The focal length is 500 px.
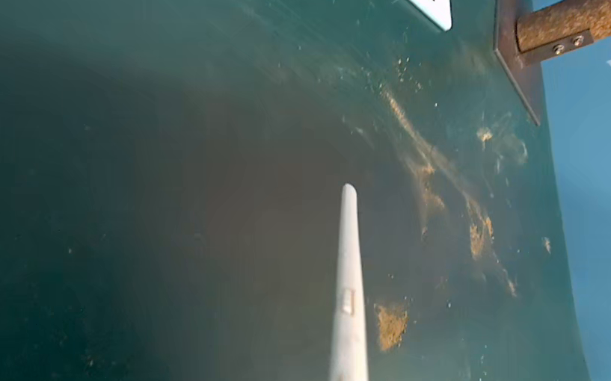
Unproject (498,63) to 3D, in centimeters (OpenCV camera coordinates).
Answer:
(20.5, -12.4, 52.3)

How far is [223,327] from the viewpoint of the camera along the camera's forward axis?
0.712 feet

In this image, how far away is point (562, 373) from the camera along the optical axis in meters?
0.559

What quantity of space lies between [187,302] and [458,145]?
29.4 centimetres

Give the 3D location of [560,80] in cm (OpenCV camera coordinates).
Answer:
(35.4, -14.0, 67.6)

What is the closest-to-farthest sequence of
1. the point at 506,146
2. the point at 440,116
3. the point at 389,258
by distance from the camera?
1. the point at 389,258
2. the point at 440,116
3. the point at 506,146

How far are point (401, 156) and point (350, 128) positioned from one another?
0.060m

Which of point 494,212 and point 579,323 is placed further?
point 579,323

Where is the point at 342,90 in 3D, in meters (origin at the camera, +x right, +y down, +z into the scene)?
(0.023, -0.055, 0.306)

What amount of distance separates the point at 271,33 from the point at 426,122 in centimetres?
16.5

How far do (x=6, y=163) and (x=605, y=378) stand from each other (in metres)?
0.729

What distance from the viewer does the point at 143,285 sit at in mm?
193

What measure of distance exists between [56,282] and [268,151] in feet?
0.374

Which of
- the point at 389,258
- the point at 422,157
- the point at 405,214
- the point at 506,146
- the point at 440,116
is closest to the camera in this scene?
the point at 389,258

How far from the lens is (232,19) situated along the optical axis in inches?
9.75

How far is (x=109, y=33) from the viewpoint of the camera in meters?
0.199

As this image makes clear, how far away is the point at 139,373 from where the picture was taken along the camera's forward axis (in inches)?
7.33

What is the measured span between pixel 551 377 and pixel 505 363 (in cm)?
13.8

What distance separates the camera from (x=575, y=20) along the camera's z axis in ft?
1.749

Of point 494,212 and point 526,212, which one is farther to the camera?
point 526,212

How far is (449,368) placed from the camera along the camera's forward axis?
359 mm

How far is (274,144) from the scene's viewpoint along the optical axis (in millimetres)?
256

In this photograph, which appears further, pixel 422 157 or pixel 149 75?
pixel 422 157
